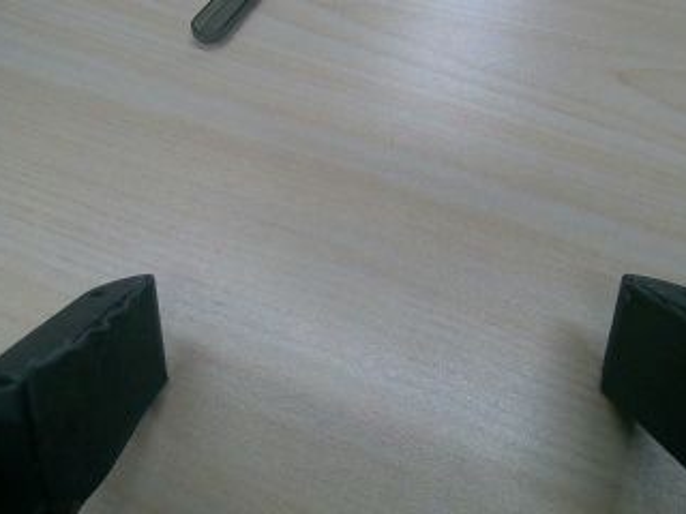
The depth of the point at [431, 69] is 14.3 centimeters.
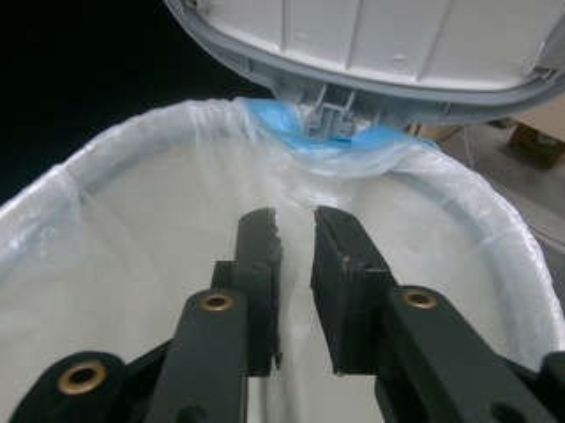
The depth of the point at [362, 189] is 19.3 centimeters.
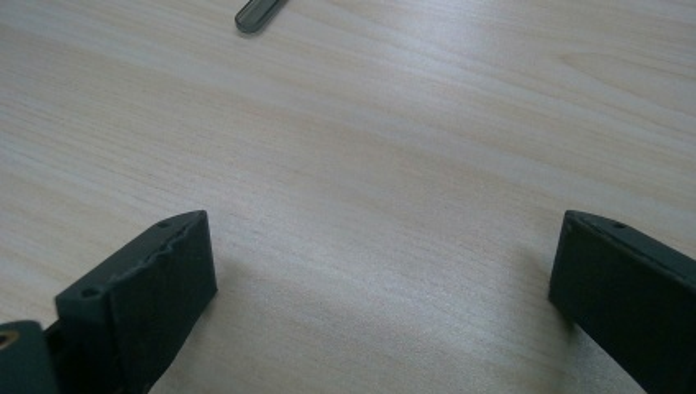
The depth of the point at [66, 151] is 12.2 centimeters.
